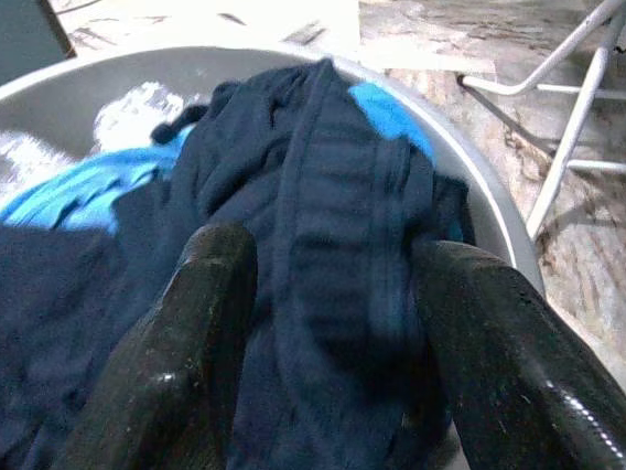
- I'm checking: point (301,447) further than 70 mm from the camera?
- yes
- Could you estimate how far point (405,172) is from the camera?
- 17.7 cm
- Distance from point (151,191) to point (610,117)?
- 118.8 cm
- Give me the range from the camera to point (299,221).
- 16.7 cm
